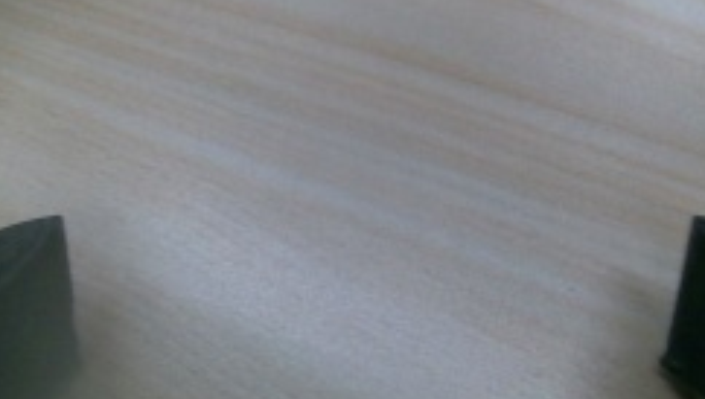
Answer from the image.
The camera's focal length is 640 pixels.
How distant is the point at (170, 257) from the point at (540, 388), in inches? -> Around 2.4 inches.
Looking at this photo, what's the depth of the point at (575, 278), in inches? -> Maybe 4.2 inches.
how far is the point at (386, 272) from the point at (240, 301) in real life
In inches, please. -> ~1.0 inches
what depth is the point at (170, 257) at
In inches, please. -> About 4.1 inches from the camera.
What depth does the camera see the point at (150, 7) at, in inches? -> 5.0 inches from the camera.
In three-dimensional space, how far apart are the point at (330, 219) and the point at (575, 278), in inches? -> The distance is about 1.6 inches.
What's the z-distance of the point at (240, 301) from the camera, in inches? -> 4.0 inches or so.
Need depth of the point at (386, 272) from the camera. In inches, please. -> Roughly 4.1 inches.
